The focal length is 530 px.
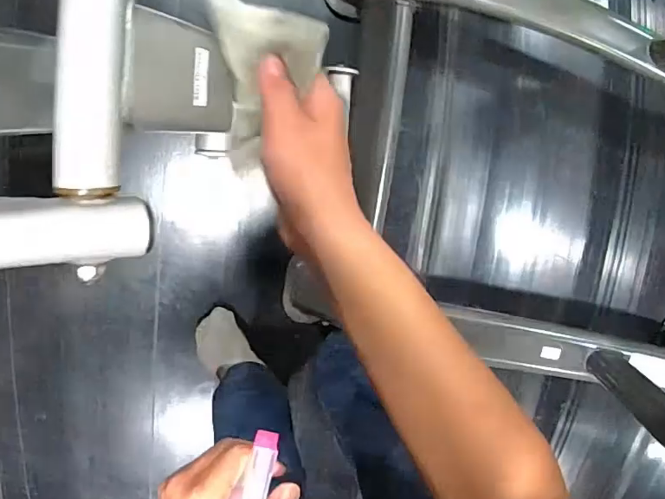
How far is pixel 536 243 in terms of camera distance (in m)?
1.131

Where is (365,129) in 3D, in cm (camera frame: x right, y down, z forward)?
(6.2, -20.7, 90.9)

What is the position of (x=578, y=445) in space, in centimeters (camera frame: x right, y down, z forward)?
(71.1, 49.8, 129.7)

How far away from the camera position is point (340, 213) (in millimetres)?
306

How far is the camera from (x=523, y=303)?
3.802ft

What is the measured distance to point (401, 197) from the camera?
105.9 centimetres

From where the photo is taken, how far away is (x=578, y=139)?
1.108 m

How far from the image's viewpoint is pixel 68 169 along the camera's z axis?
0.823 ft

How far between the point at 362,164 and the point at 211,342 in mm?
455

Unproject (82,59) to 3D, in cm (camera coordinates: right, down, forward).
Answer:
(-12.1, -10.3, 24.1)

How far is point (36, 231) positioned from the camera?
235 millimetres

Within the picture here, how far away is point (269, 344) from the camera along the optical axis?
1095 millimetres

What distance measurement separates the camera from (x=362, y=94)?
0.909m
